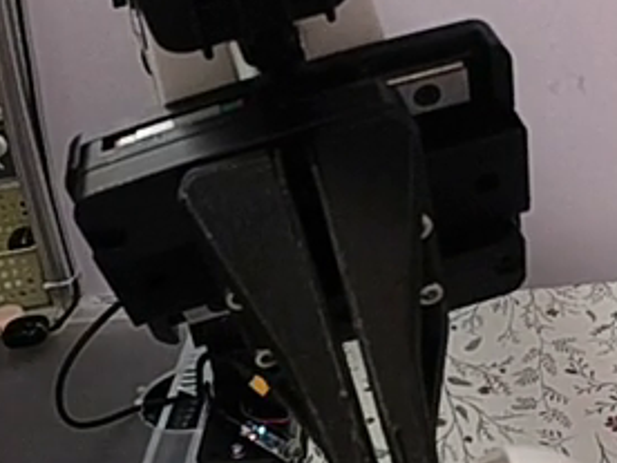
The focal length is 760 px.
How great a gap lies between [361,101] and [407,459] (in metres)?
0.070

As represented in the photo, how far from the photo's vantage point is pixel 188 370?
2.344 ft

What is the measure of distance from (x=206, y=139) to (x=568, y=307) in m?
0.640

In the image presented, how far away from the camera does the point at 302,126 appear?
0.487ft

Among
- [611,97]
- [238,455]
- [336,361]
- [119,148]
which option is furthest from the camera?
[611,97]

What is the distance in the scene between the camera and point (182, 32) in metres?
0.128

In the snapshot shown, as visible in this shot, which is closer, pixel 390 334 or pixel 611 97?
pixel 390 334

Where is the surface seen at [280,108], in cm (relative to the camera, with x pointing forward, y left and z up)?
(15.5, 0.6, 2.5)

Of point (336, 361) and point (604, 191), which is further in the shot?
point (604, 191)

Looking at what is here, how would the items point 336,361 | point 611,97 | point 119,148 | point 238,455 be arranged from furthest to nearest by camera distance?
1. point 611,97
2. point 238,455
3. point 119,148
4. point 336,361

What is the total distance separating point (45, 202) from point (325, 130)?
0.737 m

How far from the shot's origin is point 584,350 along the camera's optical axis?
25.70 inches

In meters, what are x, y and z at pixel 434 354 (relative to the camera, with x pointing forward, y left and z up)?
(0.156, -0.026, -0.026)

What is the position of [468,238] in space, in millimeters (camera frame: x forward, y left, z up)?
(182, -39, -1)

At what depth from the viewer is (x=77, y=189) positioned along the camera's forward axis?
0.509 feet

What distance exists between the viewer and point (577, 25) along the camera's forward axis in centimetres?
72.2

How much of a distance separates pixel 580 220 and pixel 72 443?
572 millimetres

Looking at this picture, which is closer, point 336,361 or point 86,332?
point 336,361

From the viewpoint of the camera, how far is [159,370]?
71.6 cm

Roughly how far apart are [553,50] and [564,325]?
27.9 centimetres

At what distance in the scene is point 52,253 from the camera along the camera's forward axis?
84.1 cm

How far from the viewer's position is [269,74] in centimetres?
16.9
